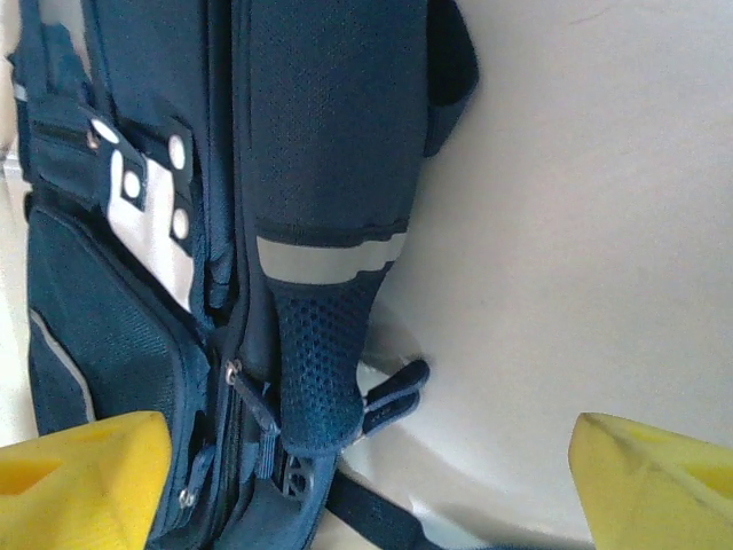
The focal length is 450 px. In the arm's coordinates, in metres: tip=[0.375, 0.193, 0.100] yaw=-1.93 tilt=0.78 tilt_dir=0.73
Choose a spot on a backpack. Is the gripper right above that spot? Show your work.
Backpack: pixel (220, 163)
Spot straight below the gripper: (527, 348)
Gap right in the image ≈ -0.094 m
Gap up in the image ≈ 0.064 m
Image right, in the arm's axes = (cos(yaw), sin(yaw)) = (cos(-1.93), sin(-1.93)) = (-0.352, -0.936)
Image up, in the arm's axes = (-sin(yaw), cos(yaw)) = (0.936, -0.352)
Move = gap right × image right + gap up × image up = -0.094 × (-0.352, -0.936) + 0.064 × (0.936, -0.352) = (0.093, 0.065) m
New position = tip + move = (0.375, 0.193) + (0.093, 0.065) = (0.468, 0.258) m
Length of the move = √(0.093² + 0.065²) = 0.113 m
Lined up (within 0.02 m)? 0.113 ≥ 0.02, so no
